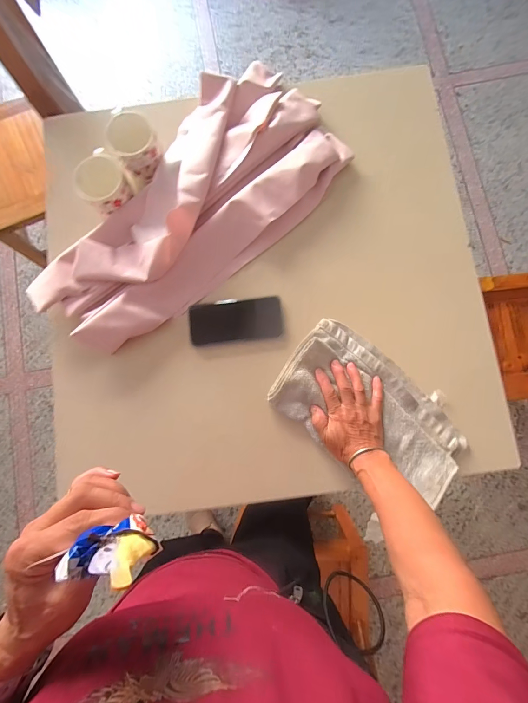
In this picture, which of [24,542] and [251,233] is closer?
[24,542]

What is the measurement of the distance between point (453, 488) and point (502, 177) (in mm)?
1262

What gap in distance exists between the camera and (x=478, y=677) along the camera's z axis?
0.702ft

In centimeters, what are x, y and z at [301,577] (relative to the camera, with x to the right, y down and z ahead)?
(5.7, 34.6, 47.8)

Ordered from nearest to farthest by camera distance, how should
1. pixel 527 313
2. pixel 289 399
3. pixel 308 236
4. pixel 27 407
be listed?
1. pixel 289 399
2. pixel 308 236
3. pixel 527 313
4. pixel 27 407

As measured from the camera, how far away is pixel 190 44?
1335mm

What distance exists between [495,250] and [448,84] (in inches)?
29.46

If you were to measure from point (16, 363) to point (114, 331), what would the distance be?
37.78 inches

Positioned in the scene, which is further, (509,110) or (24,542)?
(509,110)

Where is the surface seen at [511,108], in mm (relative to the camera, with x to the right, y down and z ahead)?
(1029, -1012, 1301)

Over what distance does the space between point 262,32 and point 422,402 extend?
168.0cm

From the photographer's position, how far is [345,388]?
534 millimetres

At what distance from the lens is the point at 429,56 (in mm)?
1315

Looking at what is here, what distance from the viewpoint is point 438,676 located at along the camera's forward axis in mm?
218

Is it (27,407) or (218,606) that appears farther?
(27,407)

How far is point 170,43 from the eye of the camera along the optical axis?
1.33 m

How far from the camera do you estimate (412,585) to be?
315 mm

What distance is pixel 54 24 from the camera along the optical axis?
1284mm

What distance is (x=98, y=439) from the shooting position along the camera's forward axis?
56.8 centimetres

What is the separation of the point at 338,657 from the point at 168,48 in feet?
6.32

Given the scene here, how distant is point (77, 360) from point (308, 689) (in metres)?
0.54

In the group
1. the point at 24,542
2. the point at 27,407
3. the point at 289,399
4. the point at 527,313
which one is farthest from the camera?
the point at 27,407

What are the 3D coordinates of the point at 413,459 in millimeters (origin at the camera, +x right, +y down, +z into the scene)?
(251, 182, 524)
